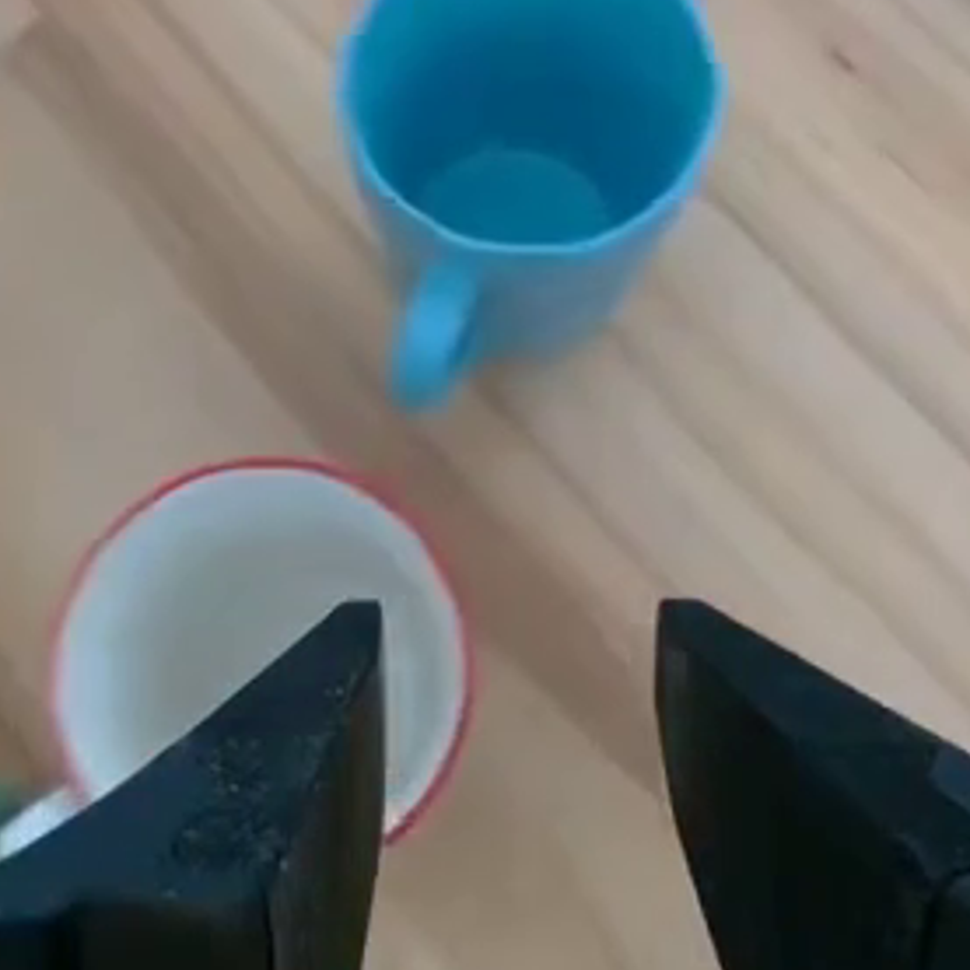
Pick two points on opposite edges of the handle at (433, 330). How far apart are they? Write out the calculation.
Actual span ≈ 3.2 cm
Edge pixels: (424, 406), (442, 267)
Span in the image = sqrt((442 - 424)^2 + (406 - 267)^2) = 140 px
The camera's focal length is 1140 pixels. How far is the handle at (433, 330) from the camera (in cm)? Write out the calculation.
Distance from the camera = focal length * actual span / span in the image = 1140 * 3.2 / 140 = 26.1 cm
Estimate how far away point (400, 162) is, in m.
0.33
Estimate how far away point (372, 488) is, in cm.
33.8
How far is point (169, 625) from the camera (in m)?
0.23
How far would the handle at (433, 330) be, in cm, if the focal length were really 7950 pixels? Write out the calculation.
Distance from the camera = focal length * actual span / span in the image = 7950 * 3.2 / 140 = 181.7 cm
